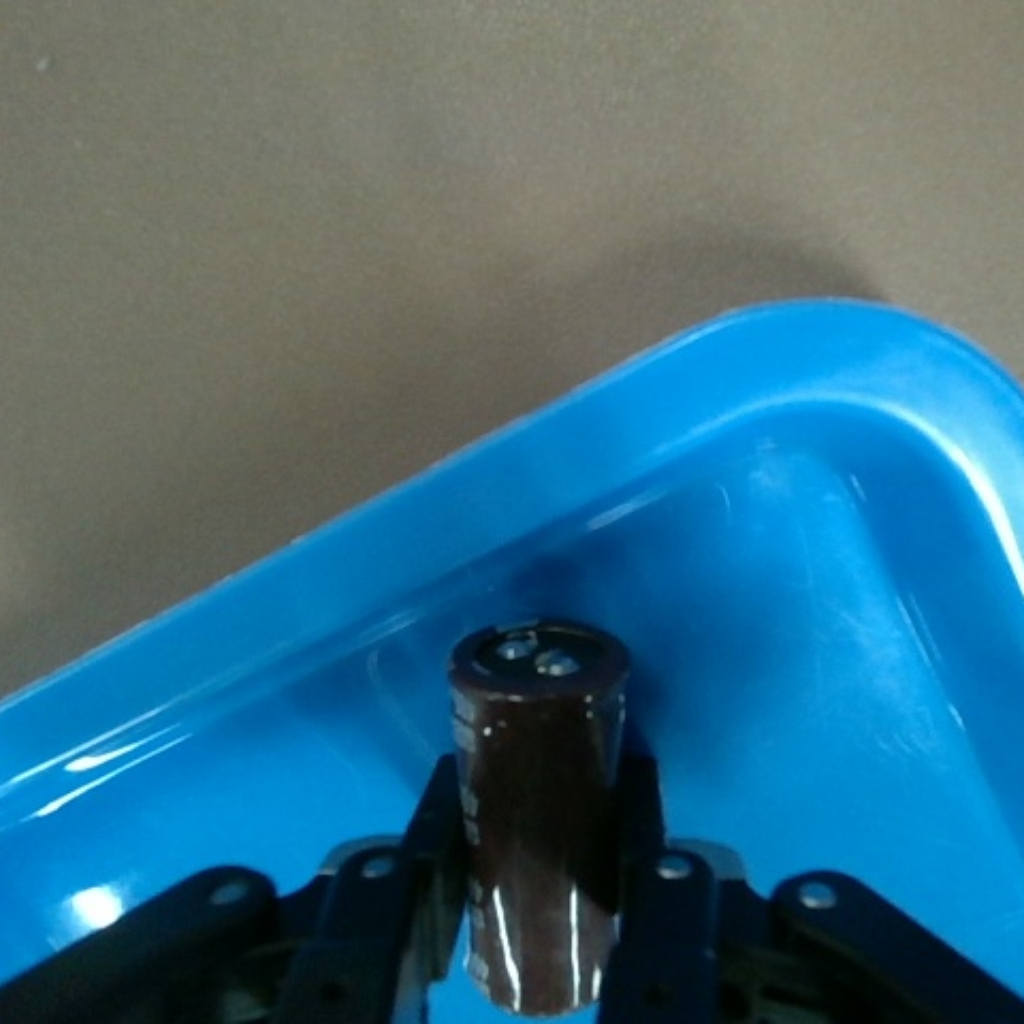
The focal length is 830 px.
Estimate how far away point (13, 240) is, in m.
0.14
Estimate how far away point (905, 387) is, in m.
0.10
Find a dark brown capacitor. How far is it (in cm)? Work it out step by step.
Position in the image: (536, 688)
Endpoints: (466, 818), (613, 818)
Size in pixels = 613 - 466 = 147 px
True size ~ 2.3 cm
Distance = focal length * true size / size in pixels = 830 * 2.3 / 147 = 13.0 cm
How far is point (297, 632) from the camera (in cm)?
12.0
